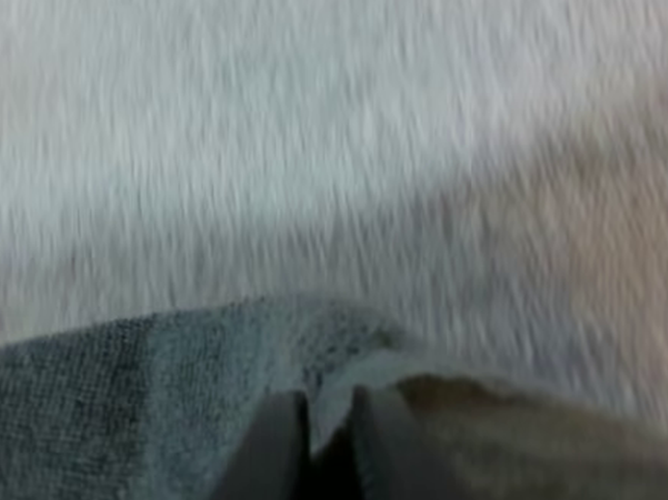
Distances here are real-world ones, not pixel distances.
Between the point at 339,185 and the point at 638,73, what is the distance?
3.77 inches

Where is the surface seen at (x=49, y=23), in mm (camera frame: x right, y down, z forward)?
(-112, -90, 364)

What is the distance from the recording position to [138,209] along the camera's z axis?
345mm

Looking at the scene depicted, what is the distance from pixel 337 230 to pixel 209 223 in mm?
52

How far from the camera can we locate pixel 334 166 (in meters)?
0.30

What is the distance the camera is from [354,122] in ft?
0.98

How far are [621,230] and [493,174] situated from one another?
0.04 m

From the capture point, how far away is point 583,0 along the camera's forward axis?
0.26 m

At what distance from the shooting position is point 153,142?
13.37 inches

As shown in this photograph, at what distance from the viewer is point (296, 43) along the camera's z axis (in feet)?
1.01

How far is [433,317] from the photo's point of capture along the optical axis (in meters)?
0.29

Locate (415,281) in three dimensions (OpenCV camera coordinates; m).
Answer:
(0.025, 0.010, 0.291)

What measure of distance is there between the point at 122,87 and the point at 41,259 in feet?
0.26

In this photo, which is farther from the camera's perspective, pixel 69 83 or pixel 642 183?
pixel 69 83

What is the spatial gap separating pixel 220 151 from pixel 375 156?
61 millimetres

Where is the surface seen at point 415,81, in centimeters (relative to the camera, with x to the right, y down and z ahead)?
(2.5, -5.2, 28.8)

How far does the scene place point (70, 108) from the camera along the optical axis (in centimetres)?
36.0

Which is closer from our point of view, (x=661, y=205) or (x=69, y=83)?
(x=661, y=205)

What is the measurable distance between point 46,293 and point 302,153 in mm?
132

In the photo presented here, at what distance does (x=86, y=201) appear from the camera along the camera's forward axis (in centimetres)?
35.8
